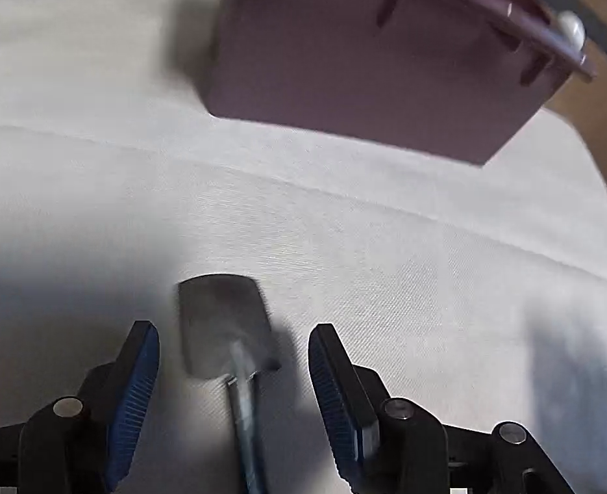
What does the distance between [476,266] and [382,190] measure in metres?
0.06

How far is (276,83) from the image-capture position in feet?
0.54

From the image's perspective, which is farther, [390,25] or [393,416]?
[390,25]

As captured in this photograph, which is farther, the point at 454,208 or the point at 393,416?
the point at 454,208

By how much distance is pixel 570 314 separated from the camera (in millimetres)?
210

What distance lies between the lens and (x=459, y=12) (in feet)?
0.43

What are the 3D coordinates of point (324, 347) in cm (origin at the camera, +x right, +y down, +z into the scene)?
(0.6, 2.7, 10.6)

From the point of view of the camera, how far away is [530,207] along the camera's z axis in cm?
24.0

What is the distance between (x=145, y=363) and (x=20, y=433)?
0.04 metres

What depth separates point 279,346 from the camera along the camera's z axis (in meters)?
0.14

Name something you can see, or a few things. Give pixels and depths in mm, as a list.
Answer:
- cloth-covered worktop (36, 176): 131 mm
- metal shovel-shaped spoon (230, 338): 127 mm

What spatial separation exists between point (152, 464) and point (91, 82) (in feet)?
0.55

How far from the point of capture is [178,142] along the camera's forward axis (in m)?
0.16

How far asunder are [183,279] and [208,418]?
0.05 m

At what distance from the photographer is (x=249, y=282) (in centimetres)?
14.5

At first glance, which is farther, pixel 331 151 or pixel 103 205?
pixel 331 151

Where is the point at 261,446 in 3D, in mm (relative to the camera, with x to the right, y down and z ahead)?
(-11, 66, 121)

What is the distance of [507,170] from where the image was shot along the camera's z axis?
249mm
